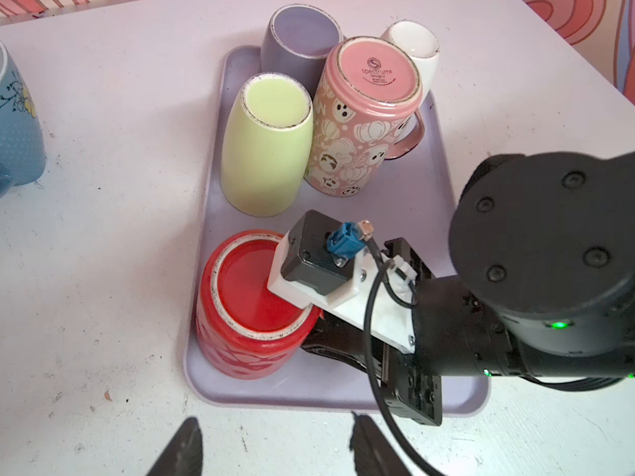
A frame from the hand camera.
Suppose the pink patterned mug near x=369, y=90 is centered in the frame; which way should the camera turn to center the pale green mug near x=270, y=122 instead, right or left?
Left.
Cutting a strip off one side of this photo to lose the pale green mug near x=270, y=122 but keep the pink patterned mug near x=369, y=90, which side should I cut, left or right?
Left.
